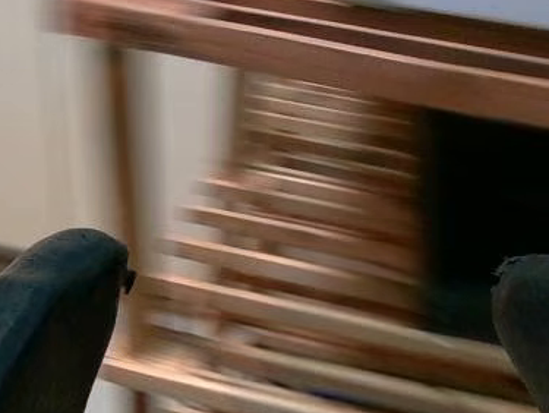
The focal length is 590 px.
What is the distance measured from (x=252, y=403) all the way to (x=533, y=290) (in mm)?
288

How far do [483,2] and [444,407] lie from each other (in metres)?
0.221

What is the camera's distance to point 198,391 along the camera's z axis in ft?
1.185

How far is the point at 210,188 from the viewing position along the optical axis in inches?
25.32

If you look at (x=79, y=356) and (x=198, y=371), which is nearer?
(x=79, y=356)

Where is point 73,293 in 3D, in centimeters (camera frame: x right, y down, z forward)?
(-2.6, 1.1, 7.7)

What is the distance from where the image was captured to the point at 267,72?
0.226 m

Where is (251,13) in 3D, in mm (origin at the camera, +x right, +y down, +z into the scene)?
(-10, -79, 243)

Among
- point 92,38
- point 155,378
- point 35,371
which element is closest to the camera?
point 35,371

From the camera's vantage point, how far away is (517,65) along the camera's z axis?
22.2 centimetres

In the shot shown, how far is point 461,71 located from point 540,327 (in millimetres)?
141

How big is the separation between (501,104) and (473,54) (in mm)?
22

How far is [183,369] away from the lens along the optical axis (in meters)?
0.365

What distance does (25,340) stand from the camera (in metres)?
0.065

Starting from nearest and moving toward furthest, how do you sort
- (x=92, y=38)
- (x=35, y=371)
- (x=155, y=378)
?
1. (x=35, y=371)
2. (x=92, y=38)
3. (x=155, y=378)

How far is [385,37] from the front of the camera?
231 millimetres

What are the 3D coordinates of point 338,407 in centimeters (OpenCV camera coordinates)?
(3.8, 11.8, 34.6)

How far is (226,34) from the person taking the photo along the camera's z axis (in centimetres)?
22.3

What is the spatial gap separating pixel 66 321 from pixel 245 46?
0.166 meters

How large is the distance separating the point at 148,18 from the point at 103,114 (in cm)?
5.7

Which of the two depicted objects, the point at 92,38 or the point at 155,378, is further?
the point at 155,378

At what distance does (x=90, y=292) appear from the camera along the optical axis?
3.30 inches

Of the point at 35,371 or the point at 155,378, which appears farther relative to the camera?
the point at 155,378
